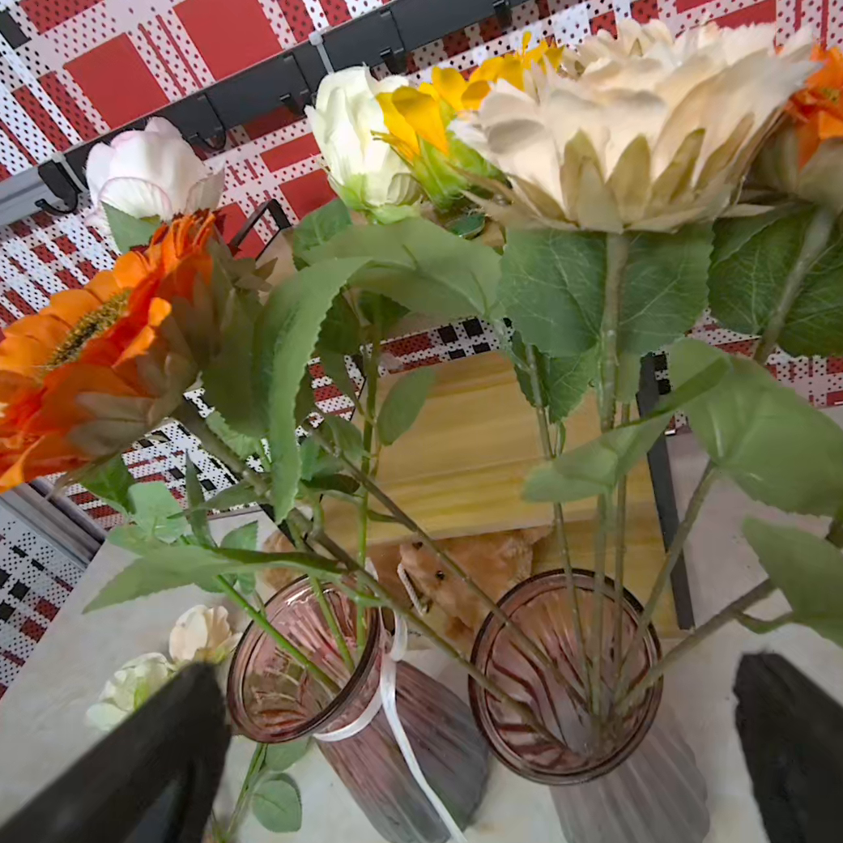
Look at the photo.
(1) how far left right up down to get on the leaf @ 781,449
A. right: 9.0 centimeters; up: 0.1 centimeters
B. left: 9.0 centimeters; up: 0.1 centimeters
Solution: A
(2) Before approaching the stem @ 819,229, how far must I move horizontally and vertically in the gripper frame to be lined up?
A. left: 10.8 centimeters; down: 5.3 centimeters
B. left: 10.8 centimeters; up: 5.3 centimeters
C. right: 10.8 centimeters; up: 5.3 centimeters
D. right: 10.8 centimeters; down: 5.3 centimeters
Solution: C
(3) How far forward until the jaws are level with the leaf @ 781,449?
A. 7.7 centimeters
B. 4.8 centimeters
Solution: A
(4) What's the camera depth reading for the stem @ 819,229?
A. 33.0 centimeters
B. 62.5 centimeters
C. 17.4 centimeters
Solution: C
